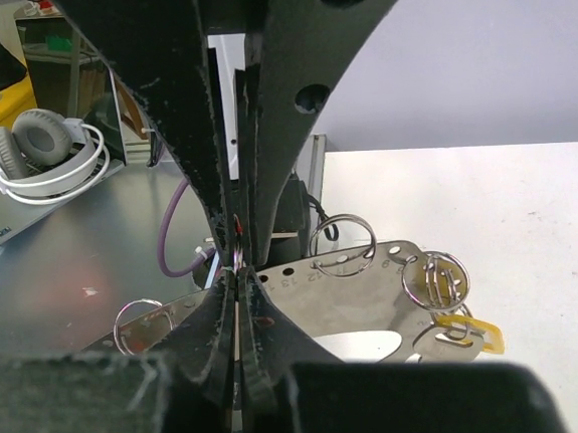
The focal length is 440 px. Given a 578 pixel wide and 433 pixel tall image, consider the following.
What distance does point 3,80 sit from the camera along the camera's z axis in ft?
7.53

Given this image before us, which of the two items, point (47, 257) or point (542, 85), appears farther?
point (542, 85)

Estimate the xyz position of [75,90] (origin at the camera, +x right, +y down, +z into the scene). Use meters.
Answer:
(-0.382, -0.225, 0.742)

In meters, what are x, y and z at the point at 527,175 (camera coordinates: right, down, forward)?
(0.313, -0.054, 0.611)

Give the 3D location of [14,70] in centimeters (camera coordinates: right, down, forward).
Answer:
(-157.3, -83.9, 233.7)

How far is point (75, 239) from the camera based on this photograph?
1.962 feet

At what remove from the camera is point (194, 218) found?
2.005 feet

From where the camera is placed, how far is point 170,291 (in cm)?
50.4

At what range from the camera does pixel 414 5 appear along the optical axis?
615 millimetres

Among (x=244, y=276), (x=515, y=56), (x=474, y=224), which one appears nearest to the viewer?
(x=244, y=276)

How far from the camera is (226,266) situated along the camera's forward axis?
146mm

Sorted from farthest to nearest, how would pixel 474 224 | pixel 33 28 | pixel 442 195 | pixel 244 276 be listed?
pixel 33 28 → pixel 442 195 → pixel 474 224 → pixel 244 276

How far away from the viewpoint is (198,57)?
7.8 centimetres

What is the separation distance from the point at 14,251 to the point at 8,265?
0.096 feet

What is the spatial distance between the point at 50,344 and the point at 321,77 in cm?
49.0

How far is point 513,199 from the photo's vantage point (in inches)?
22.62

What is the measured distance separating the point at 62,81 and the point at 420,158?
628 mm

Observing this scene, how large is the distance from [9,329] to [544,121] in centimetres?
80.1

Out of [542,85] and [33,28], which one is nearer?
[542,85]

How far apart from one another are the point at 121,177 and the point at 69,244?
169 mm

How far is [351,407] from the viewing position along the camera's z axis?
0.102 ft

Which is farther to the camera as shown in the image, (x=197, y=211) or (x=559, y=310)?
(x=197, y=211)

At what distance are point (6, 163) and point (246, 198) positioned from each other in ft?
2.23
